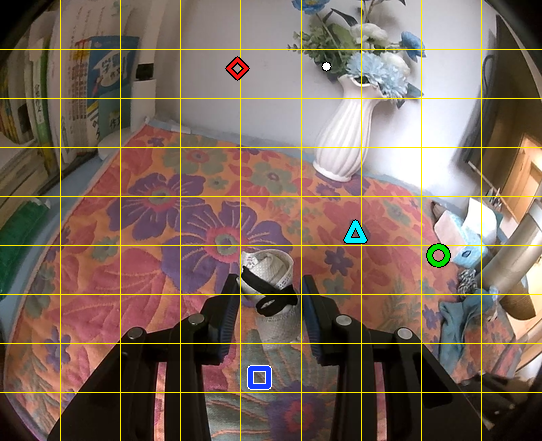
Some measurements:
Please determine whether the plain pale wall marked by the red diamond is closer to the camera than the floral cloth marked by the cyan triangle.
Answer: No.
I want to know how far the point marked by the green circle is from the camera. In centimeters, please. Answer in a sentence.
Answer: The point marked by the green circle lies at roughly 25.4 cm from the camera.
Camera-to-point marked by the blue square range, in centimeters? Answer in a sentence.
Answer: From where the picture was taken, the point marked by the blue square is about 10.5 cm away.
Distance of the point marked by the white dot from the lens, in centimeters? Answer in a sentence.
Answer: The point marked by the white dot has a depth from the camera of 23.7 cm.
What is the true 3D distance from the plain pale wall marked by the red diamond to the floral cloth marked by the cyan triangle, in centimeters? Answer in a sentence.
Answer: A string stretched from the plain pale wall marked by the red diamond to the floral cloth marked by the cyan triangle would measure 34.7 cm.
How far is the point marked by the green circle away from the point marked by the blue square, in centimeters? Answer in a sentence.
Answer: As the crow flies, the point marked by the green circle to the point marked by the blue square is 32.4 cm.
